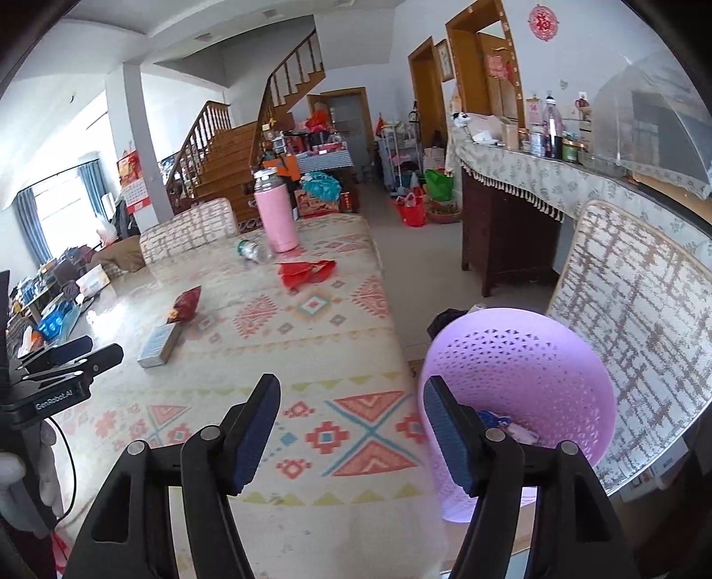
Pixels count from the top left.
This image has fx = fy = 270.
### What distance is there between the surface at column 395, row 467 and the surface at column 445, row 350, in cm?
About 13.8 centimeters.

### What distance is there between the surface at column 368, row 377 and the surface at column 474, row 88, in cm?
About 283.3 centimeters.

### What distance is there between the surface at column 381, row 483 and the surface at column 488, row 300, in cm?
About 155.8 centimeters.

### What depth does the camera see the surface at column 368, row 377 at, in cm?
About 27.0 centimeters.

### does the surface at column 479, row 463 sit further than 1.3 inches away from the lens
Yes.

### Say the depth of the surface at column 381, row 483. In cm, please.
About 17.9 centimeters.

